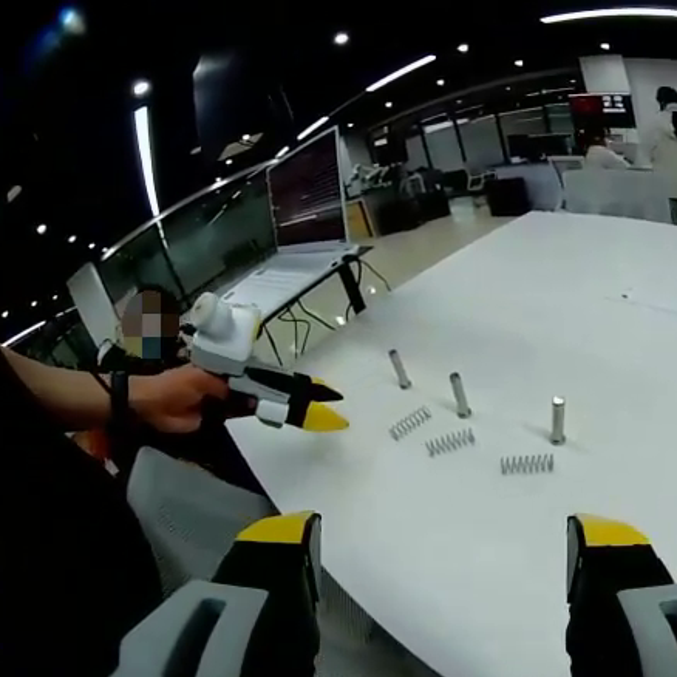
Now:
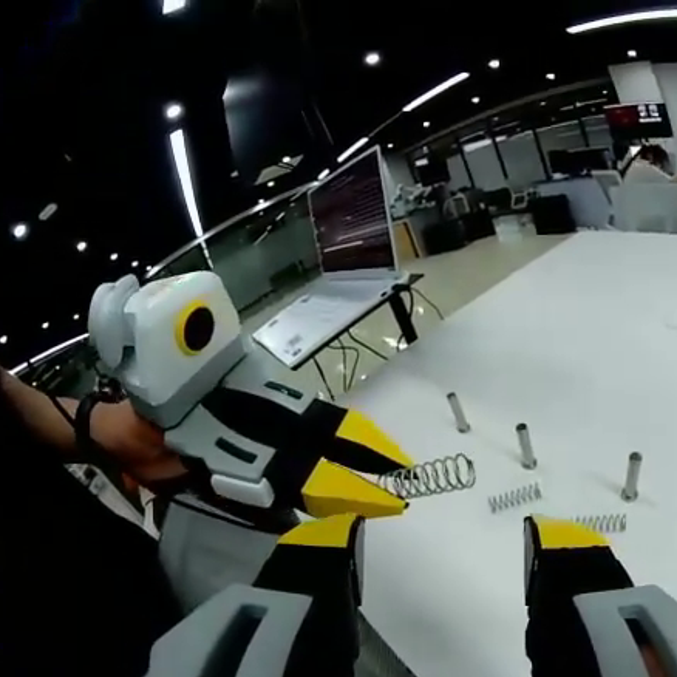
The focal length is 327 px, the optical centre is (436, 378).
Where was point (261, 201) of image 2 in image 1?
[219, 179]
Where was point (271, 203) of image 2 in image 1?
[228, 181]
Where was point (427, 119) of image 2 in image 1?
[389, 100]
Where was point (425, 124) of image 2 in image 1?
[388, 104]
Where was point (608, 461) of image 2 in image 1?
[537, 409]
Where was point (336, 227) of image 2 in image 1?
[291, 206]
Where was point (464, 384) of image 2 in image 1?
[406, 346]
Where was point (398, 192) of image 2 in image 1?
[354, 171]
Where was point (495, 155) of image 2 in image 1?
[455, 137]
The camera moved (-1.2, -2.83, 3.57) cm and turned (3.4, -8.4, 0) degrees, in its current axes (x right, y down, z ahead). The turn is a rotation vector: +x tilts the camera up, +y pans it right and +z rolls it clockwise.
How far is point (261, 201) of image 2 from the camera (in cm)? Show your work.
Match in image 1: (219, 179)
Lens distortion: too large to triangulate
Estimated depth ≈ 467.2 cm
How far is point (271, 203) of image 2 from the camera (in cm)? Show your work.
Match in image 1: (228, 181)
Lens distortion: too large to triangulate
Estimated depth ≈ 475.3 cm
